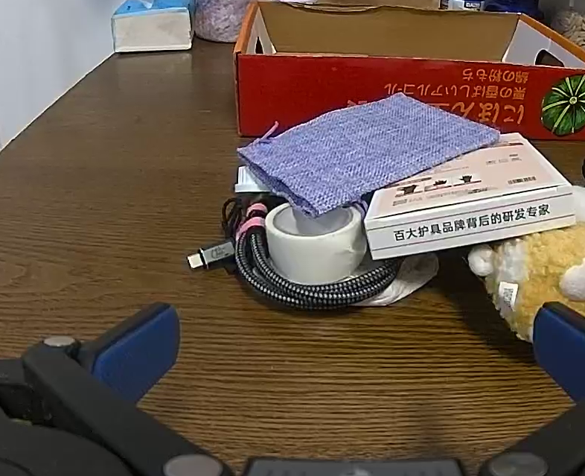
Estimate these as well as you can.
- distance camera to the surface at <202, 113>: 19.5 in
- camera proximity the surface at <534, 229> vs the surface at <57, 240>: The surface at <534, 229>
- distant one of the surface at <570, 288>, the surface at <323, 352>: The surface at <323, 352>
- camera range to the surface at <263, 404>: 9.2 in
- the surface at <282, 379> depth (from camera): 9.7 in
